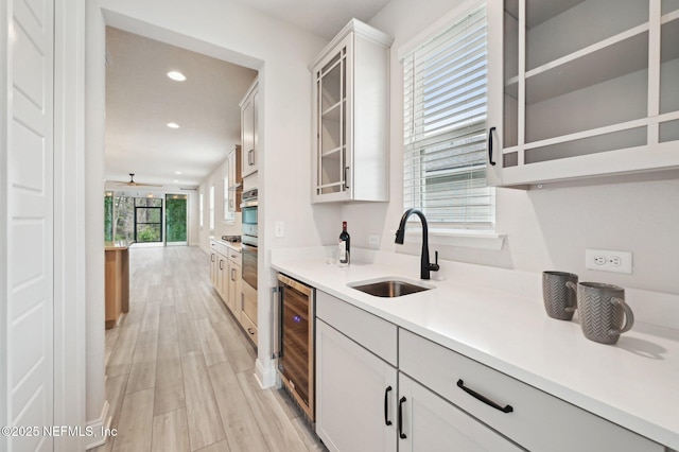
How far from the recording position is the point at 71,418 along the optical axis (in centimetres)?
136

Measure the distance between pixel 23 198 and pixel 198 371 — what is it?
1.79 metres

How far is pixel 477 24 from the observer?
142 cm

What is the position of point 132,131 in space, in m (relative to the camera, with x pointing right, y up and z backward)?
(-3.50, 1.60, -4.64)

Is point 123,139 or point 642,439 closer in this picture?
point 642,439

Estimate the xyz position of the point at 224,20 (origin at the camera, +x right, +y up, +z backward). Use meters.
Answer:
(-0.80, 1.42, -1.90)

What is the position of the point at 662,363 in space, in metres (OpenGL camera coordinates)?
(0.78, -0.33, -0.67)

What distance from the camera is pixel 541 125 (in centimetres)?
104

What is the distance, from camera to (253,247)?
2.49m

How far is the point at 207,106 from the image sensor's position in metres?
3.63

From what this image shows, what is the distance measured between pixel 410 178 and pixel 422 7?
1057mm

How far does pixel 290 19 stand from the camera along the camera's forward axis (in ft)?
6.95

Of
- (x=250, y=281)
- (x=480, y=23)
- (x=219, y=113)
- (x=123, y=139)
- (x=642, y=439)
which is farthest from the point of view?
(x=123, y=139)

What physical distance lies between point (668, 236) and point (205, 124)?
4933 millimetres

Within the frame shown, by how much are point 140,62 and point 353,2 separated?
6.89 ft

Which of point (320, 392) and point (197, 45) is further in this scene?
point (197, 45)

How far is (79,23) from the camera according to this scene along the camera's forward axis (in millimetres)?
1396

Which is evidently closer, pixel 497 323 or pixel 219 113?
pixel 497 323

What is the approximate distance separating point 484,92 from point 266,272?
177 cm

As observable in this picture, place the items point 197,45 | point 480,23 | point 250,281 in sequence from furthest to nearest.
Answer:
point 250,281
point 197,45
point 480,23

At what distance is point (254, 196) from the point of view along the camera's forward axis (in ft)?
8.12

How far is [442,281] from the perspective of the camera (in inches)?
59.2

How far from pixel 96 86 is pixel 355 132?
1.51 meters
